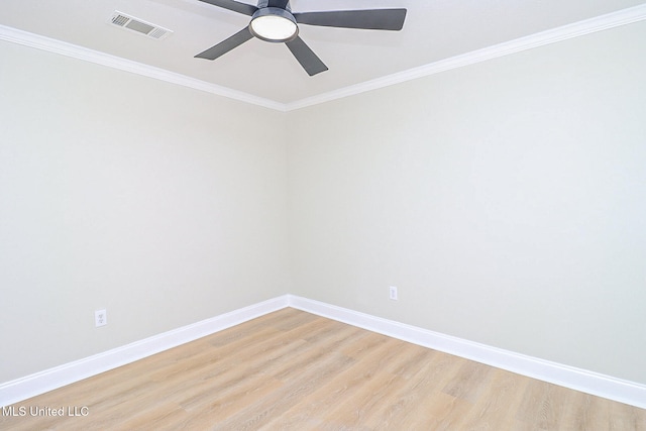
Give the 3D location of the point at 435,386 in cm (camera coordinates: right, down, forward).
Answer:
(80, 122, 236)

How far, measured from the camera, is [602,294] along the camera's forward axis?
220cm

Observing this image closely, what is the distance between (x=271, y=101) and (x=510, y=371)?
3482mm

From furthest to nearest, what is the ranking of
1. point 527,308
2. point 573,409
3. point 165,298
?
point 165,298 → point 527,308 → point 573,409

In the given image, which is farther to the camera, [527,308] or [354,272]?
[354,272]

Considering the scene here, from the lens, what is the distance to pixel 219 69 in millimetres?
2861

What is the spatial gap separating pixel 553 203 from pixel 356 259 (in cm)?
179

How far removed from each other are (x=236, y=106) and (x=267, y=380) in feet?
8.75

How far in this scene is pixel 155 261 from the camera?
2.91 metres

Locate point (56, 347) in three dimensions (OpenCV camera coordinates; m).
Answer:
(-1.93, 0.95, 2.38)

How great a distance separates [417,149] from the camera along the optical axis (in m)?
2.99

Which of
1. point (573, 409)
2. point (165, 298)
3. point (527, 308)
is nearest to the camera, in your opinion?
point (573, 409)

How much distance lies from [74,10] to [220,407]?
2598 mm

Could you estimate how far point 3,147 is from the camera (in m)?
2.18

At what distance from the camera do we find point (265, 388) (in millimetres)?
2361

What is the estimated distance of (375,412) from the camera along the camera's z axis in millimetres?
2094

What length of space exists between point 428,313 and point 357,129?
6.25ft

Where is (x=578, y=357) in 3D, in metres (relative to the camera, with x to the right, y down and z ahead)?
(1.77, 0.98, 2.28)

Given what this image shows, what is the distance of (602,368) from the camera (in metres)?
2.20

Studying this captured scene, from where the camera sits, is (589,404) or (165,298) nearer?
(589,404)

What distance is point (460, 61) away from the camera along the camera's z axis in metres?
2.67

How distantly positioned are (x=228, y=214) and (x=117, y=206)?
1.04 meters
